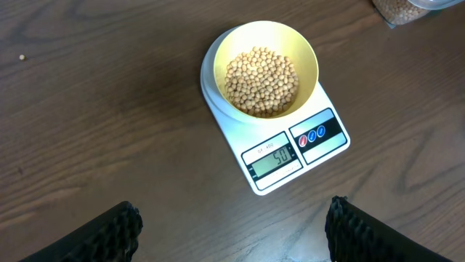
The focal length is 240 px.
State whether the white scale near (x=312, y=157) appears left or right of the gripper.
right
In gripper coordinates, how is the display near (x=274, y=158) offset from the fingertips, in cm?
right by 5.3 cm, down by 9.6 cm, forward by 19.3 cm
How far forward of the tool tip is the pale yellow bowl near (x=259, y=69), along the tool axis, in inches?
approx. 9.3 in
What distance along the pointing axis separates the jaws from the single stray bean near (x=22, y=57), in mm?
approx. 285 mm
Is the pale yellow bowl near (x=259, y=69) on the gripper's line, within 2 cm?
no
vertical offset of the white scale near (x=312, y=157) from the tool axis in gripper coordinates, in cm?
down by 9.8 cm
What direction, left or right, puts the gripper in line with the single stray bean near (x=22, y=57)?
left
